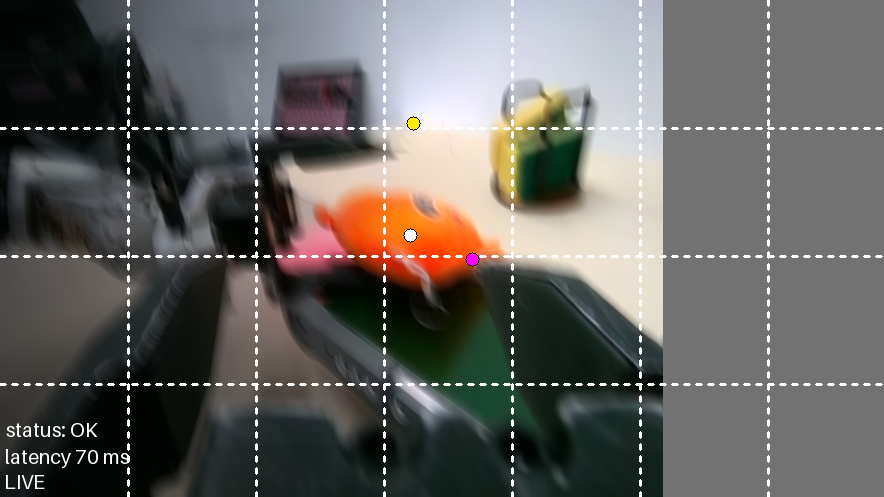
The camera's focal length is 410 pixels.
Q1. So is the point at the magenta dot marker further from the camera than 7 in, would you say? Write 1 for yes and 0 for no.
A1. 1

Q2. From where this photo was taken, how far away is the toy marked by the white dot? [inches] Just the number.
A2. 9.4

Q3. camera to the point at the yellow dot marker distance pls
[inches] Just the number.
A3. 33.2

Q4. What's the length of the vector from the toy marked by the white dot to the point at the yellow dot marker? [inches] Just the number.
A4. 26.2

